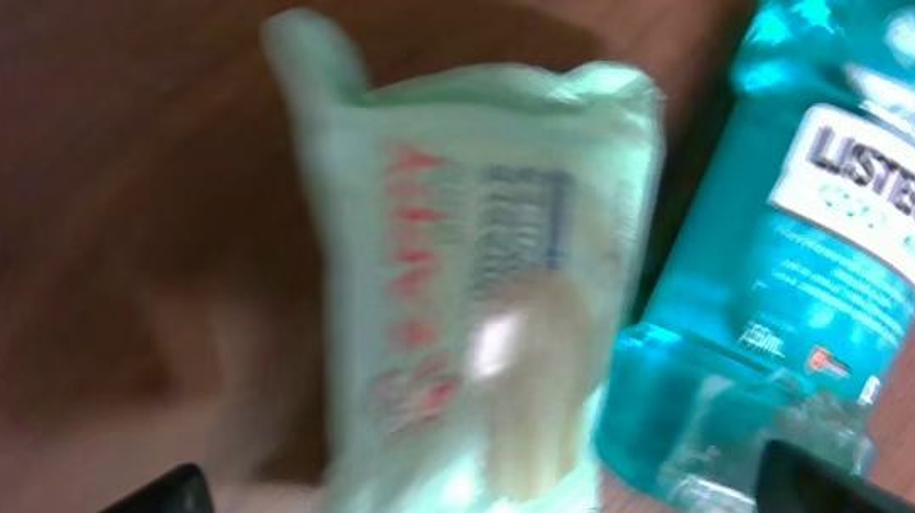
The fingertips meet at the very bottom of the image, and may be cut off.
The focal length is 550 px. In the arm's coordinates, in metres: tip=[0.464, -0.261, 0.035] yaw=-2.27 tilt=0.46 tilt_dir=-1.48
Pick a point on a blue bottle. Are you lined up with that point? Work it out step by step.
Blue bottle: pixel (866, 145)
Where the gripper would land: (460, 491)
Offset right in the image ≈ 0.094 m
Offset up in the image ≈ 0.066 m
Image right, in the arm's axes = (cos(yaw), sin(yaw)) = (cos(-2.27), sin(-2.27)) = (-0.644, -0.765)
Image up, in the arm's axes = (-sin(yaw), cos(yaw)) = (0.765, -0.644)
Move = offset right × image right + offset up × image up = 0.094 × (-0.644, -0.765) + 0.066 × (0.765, -0.644) = (-0.010, -0.114) m
New position = tip + move = (0.464, -0.261) + (-0.010, -0.114) = (0.454, -0.375) m
Distance to move = √((-0.010)² + (-0.114)²) = 0.114 m
Lined up (within 0.02 m)? 0.114 ≥ 0.02, so no
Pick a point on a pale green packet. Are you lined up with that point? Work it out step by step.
Pale green packet: pixel (480, 167)
Where the gripper would land: (460, 491)
Offset right in the image ≈ 0.003 m
Offset up in the image ≈ 0.057 m
Image right, in the arm's axes = (cos(yaw), sin(yaw)) = (cos(-2.27), sin(-2.27)) = (-0.644, -0.765)
Image up, in the arm's axes = (-sin(yaw), cos(yaw)) = (0.765, -0.644)
Move = offset right × image right + offset up × image up = 0.003 × (-0.644, -0.765) + 0.057 × (0.765, -0.644) = (0.042, -0.039) m
New position = tip + move = (0.464, -0.261) + (0.042, -0.039) = (0.506, -0.300) m
Distance to move = √(0.042² + (-0.039)²) = 0.057 m
Lined up (within 0.02 m)? 0.057 ≥ 0.02, so no
